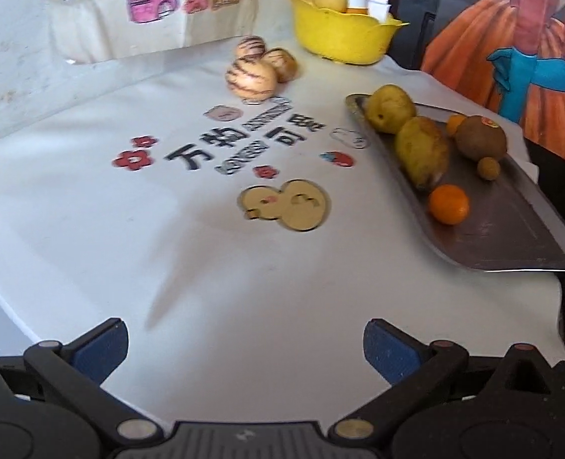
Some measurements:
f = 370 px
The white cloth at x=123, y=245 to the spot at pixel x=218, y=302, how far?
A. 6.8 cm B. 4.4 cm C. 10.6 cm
A.
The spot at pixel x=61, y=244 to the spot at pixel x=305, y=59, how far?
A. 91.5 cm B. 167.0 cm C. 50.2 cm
C.
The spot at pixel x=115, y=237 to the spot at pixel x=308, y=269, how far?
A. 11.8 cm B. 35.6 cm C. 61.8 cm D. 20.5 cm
A.
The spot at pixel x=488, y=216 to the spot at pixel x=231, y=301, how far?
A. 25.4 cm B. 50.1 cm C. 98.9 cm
A.
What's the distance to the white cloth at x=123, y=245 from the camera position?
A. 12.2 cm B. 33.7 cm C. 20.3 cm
C.
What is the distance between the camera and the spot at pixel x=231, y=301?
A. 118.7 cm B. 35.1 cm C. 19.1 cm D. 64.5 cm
C.
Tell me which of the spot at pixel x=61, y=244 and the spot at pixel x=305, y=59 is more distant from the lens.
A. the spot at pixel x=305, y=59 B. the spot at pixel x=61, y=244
A.
